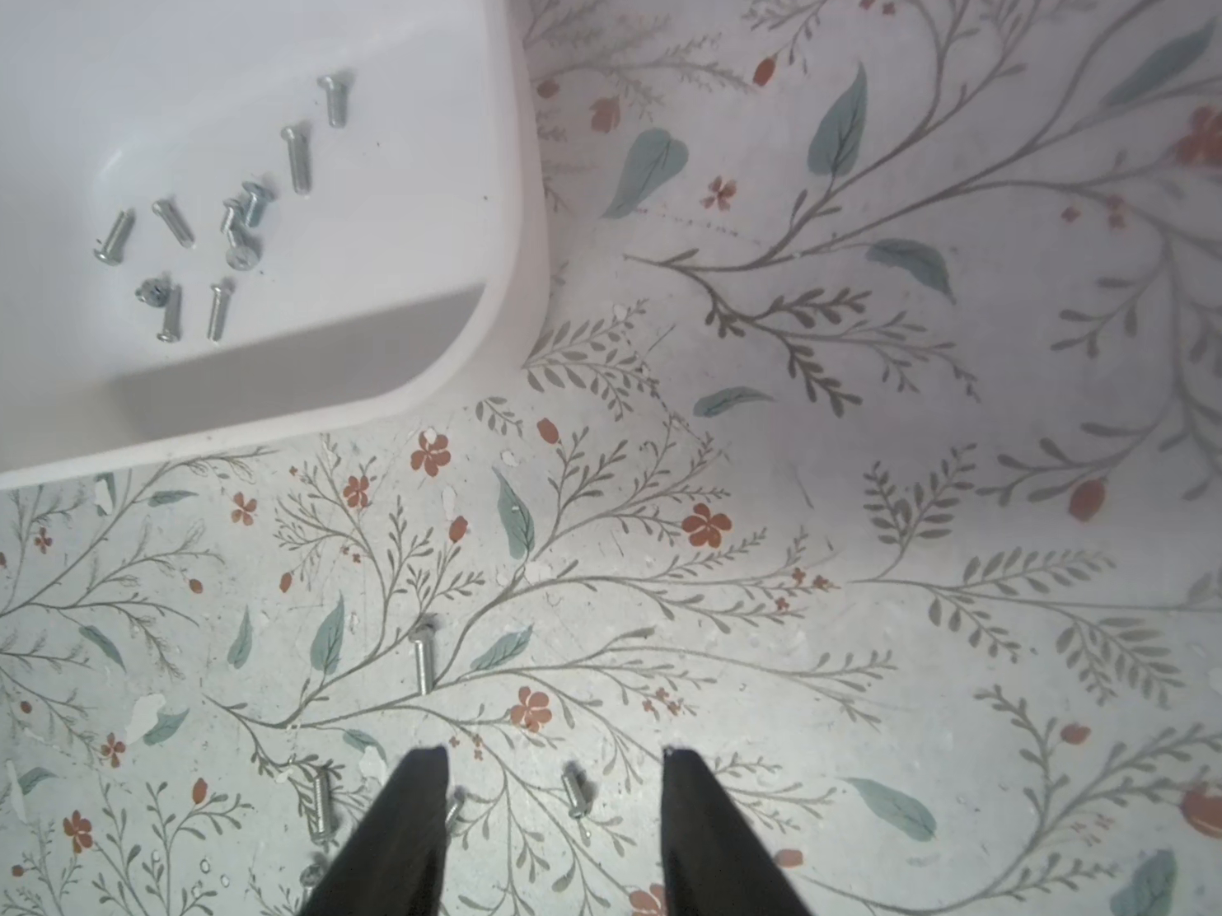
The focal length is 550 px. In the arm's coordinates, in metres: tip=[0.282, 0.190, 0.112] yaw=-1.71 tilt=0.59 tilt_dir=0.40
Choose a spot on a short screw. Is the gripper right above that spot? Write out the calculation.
Short screw: at (296, 137)
Going straight down, the gripper lands at: (647, 638)
Offset right in the image ≈ -0.140 m
Offset up in the image ≈ 0.180 m
Image right, in the arm's axes = (cos(yaw), sin(yaw)) = (cos(-1.71), sin(-1.71)) = (-0.139, -0.990)
Image up, in the arm's axes = (-sin(yaw), cos(yaw)) = (0.990, -0.139)
Move = offset right · image right + offset up · image up = -0.140 · (-0.139, -0.990) + 0.180 · (0.990, -0.139) = (0.198, 0.114) m
Goal = tip + move = (0.282, 0.190) + (0.198, 0.114) = (0.480, 0.304) m
Length of the move = √(0.198² + 0.114²) = 0.228 m
Lined up (within 0.02 m)? 0.228 ≥ 0.02, so no
